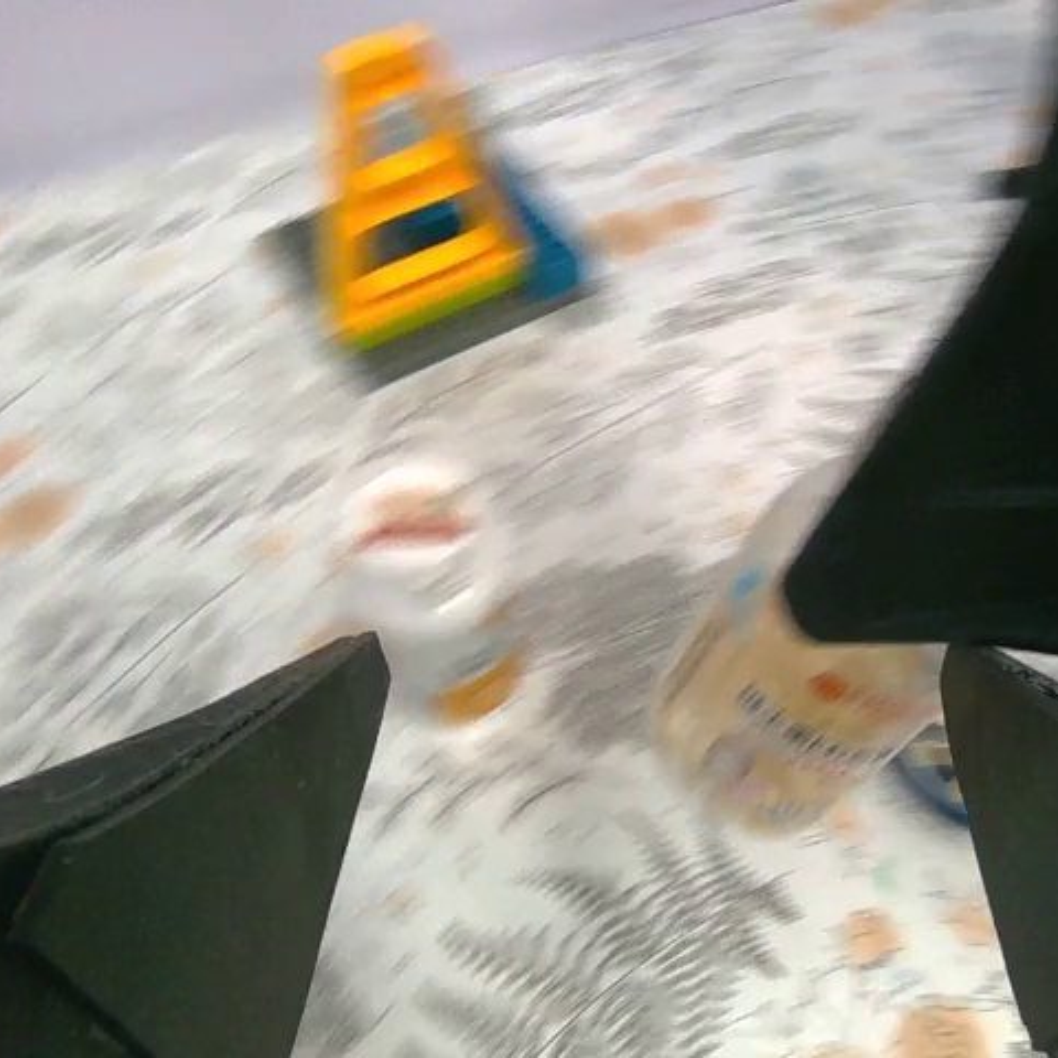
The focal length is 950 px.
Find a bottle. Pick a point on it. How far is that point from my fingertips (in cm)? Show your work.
Where the fingertips would meet: at (658, 658), depth ≈ 14.9 cm
Bottle: at (430, 594), depth ≈ 28.4 cm
Forward = object depth − fingertip depth = 28.4 − 14.9 = 13.5 cm
Right of the fingertips ≈ -7.0 cm
Down from the fingertips ≈ -0.2 cm
Distance = √(forward² + right² + down²) = √(13.5² + (-7.0)² + (-0.2)²) = 15.2 cm
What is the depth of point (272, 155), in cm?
55.9
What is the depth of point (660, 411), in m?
0.456
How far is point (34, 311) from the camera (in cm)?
47.7
